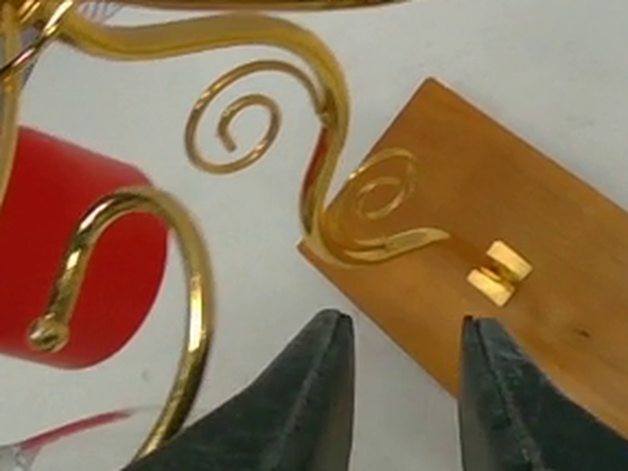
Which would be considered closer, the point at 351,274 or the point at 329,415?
the point at 329,415

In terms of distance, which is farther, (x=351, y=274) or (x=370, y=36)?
(x=370, y=36)

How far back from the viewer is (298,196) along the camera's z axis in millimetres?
564

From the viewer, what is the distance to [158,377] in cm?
58.2

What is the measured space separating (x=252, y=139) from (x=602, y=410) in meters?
0.28

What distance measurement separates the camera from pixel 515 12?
0.52m

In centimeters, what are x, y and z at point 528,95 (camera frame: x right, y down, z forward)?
(11.6, -7.5, 50.1)

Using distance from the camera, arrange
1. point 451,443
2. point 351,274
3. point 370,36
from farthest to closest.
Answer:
point 370,36 > point 351,274 > point 451,443

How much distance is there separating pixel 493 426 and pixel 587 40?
425 millimetres

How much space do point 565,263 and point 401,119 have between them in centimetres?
12.9

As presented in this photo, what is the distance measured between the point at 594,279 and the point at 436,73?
163 millimetres

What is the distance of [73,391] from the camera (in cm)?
61.5

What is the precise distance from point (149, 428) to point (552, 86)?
0.987 ft

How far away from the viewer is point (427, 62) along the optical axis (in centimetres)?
54.1

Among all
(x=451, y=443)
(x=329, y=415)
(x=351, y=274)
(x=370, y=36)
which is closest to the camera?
(x=329, y=415)

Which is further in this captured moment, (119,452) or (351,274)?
(119,452)

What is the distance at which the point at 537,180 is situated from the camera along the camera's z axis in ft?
1.52

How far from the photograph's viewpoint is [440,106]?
506mm

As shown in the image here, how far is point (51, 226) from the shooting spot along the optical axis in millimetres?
309

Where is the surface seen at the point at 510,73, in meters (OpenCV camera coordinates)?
(0.108, -0.089, 0.510)

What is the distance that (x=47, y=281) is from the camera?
312mm

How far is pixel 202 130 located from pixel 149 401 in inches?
6.77

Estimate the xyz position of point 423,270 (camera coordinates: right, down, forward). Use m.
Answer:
(0.057, 0.018, 0.485)
